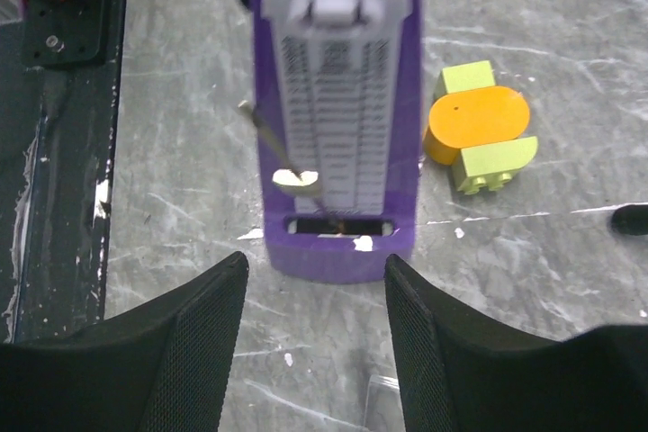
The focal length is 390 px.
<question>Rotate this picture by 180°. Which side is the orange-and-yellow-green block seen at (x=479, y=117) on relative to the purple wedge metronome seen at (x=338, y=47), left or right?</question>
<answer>left</answer>
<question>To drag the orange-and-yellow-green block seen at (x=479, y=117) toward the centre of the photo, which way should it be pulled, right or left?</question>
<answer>left</answer>
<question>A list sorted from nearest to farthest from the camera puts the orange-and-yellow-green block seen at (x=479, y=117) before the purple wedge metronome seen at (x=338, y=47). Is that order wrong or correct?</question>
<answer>wrong</answer>
